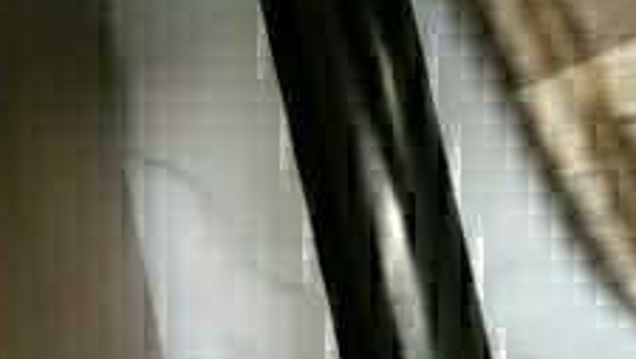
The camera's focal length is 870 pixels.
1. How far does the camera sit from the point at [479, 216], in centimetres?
20.7 cm
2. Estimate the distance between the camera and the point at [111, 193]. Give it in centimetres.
20.7 cm
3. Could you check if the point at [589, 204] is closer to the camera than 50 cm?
yes
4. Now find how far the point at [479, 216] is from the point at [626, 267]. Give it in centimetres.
3.3 cm
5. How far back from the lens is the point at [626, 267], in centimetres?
19.0 cm
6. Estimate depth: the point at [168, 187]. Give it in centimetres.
20.8 cm
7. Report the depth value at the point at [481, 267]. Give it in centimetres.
20.8 cm
